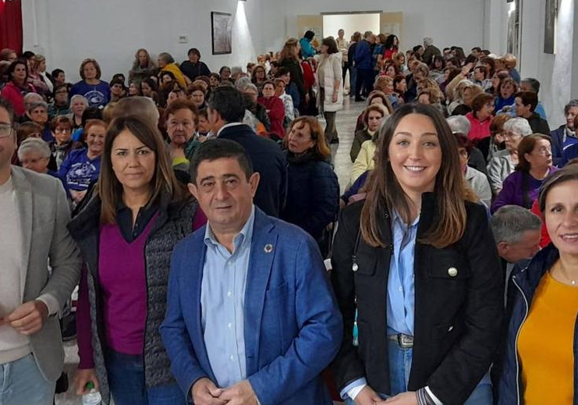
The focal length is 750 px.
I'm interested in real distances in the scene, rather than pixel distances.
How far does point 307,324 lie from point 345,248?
227 mm

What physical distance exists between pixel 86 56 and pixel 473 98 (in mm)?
8769

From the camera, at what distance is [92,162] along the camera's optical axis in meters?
4.92

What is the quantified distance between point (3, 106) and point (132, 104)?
1.05 meters

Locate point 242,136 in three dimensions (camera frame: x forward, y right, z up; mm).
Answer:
(3548, -218, 309)

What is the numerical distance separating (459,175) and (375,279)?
0.34 meters

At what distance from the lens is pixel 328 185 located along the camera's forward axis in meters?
4.43

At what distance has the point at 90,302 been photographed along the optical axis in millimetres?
2319

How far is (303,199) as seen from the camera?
4.42m

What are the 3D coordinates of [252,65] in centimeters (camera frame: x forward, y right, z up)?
(1316, -64, 240)

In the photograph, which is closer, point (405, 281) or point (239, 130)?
point (405, 281)

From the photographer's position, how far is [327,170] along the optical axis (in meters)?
4.45

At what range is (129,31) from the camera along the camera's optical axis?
45.1 ft

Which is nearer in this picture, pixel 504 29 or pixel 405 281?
pixel 405 281

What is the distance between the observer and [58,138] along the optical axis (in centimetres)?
606

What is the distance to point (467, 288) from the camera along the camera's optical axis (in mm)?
1870

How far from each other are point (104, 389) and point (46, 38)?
12.3 m

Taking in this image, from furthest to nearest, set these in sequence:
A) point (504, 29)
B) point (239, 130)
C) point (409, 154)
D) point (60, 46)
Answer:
point (504, 29) → point (60, 46) → point (239, 130) → point (409, 154)

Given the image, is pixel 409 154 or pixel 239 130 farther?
pixel 239 130

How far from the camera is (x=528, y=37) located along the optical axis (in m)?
12.2

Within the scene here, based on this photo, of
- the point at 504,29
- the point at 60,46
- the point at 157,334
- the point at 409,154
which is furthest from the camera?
the point at 504,29

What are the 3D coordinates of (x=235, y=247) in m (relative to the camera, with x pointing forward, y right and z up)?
(2.03, -0.15, -0.12)

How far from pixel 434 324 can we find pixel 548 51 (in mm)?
9703
